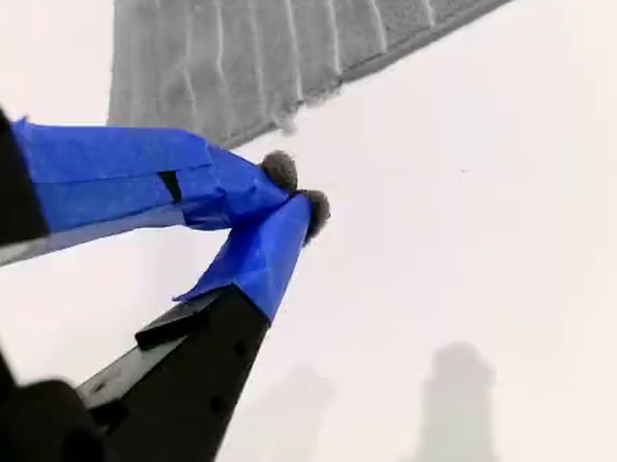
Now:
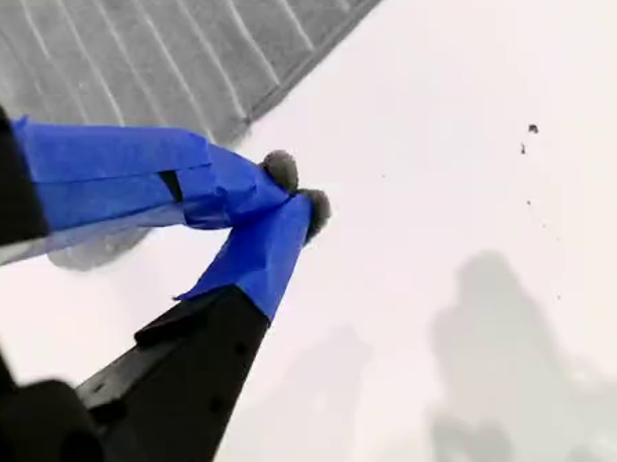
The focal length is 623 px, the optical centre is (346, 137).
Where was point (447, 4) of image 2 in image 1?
[596, 14]
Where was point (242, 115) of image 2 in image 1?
[338, 72]
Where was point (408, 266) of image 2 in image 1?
[454, 274]
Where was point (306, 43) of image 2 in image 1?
[428, 18]
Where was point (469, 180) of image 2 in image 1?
[557, 202]
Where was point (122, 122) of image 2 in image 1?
[220, 50]
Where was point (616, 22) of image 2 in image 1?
out of view
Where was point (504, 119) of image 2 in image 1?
out of view
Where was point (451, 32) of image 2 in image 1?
[590, 43]
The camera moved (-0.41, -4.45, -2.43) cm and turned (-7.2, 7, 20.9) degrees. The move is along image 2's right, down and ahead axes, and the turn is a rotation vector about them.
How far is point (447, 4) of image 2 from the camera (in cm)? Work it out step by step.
Same point in image 1: (596, 14)
Lens distortion: small
With the camera's turn undone = (596, 14) rotated by (7.2, -7, -20.9) degrees = (447, -131)
Shift in y = -131 - 4 = -135 px
Pixels from centre = -131 - 137 = -268 px
Depth = (focal length · move down - pixels from centre · move ahead) / shift = (623 · (-4.45) - (-268) · (-2.43)) / (-135) = (-2772.35 - 651.24) / (-135) = -3423.59 / (-135) = 25.4 cm
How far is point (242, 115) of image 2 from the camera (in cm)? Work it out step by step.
Same point in image 1: (338, 72)
Lens distortion: small
With the camera's turn undone = (338, 72) rotated by (7.2, -7, -20.9) degrees = (224, 13)
Shift in y = 13 - 115 = -102 px
Pixels from centre = 13 - 137 = -124 px
Depth = (focal length · move down - pixels from centre · move ahead) / shift = (623 · (-4.45) - (-124) · (-2.43)) / (-102) = (-2772.35 - 301.32) / (-102) = -3073.67 / (-102) = 30.1 cm
